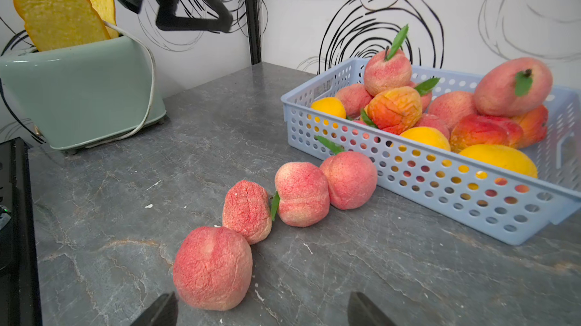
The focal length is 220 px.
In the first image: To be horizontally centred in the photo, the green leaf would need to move left.
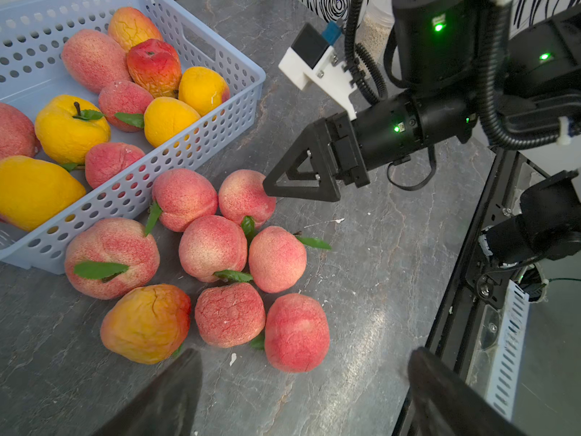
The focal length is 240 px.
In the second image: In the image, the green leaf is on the left.
